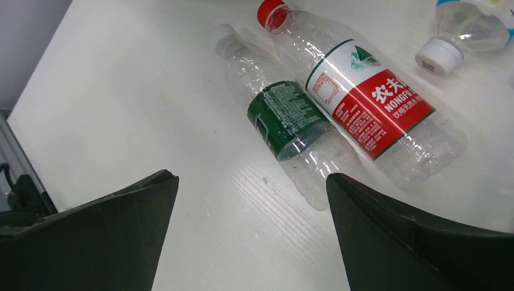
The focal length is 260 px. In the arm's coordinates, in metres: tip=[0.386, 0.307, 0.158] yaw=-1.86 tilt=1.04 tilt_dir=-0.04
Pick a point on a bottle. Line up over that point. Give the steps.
Bottle: at (413, 142)
Where the gripper would land: (293, 176)
Offset right in the image ≈ 0.095 m
Offset up in the image ≈ 0.025 m
Image right, in the arm's axes = (cos(yaw), sin(yaw)) = (cos(-1.86), sin(-1.86)) = (-0.285, -0.958)
Image up, in the arm's axes = (-sin(yaw), cos(yaw)) = (0.958, -0.285)
Move = offset right · image right + offset up · image up = 0.095 · (-0.285, -0.958) + 0.025 · (0.958, -0.285) = (-0.003, -0.098) m
Goal = tip + move = (0.386, 0.307) + (-0.003, -0.098) = (0.383, 0.209) m
Distance to move = √((-0.003)² + (-0.098)²) = 0.098 m
Lined up before moving (within 0.02 m)? 0.098 ≥ 0.02, so no
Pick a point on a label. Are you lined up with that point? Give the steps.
Label: at (377, 108)
Where the gripper would land: (293, 176)
Offset right in the image ≈ 0.071 m
Offset up in the image ≈ 0.052 m
Image right, in the arm's axes = (cos(yaw), sin(yaw)) = (cos(-1.86), sin(-1.86)) = (-0.285, -0.958)
Image up, in the arm's axes = (-sin(yaw), cos(yaw)) = (0.958, -0.285)
Move = offset right · image right + offset up · image up = 0.071 · (-0.285, -0.958) + 0.052 · (0.958, -0.285) = (0.030, -0.083) m
Goal = tip + move = (0.386, 0.307) + (0.030, -0.083) = (0.416, 0.224) m
Distance to move = √(0.030² + (-0.083)²) = 0.088 m
Lined up (within 0.02 m)? 0.088 ≥ 0.02, so no
